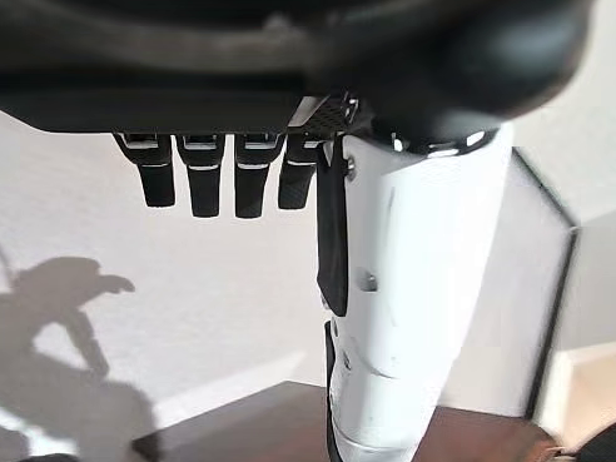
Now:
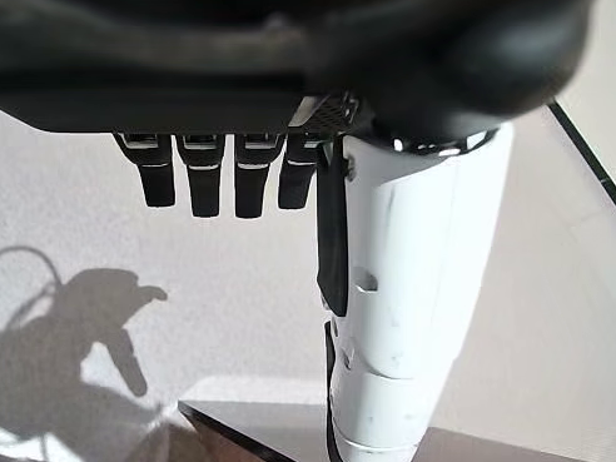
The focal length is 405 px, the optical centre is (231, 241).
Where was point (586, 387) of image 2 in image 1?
[489, 299]
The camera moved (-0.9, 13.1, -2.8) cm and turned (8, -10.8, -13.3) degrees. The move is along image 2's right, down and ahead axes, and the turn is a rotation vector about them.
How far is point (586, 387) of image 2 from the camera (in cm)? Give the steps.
Same point in image 1: (489, 299)
Lens distortion: small
With the camera's turn undone = (489, 299) rotated by (-8, 10.8, 13.3) degrees = (595, 453)
Disparity in y = 453 − 387 = 66 px
Pixels from centre = 453 − 241 = 212 px
Depth = (focal length × move down − pixels from centre × move ahead) / disparity = (405 × 13.1 − 212 × (-2.8)) / 66 = (5305.5 − (-593.6)) / 66 = 5899.1 / 66 = 89.4 cm
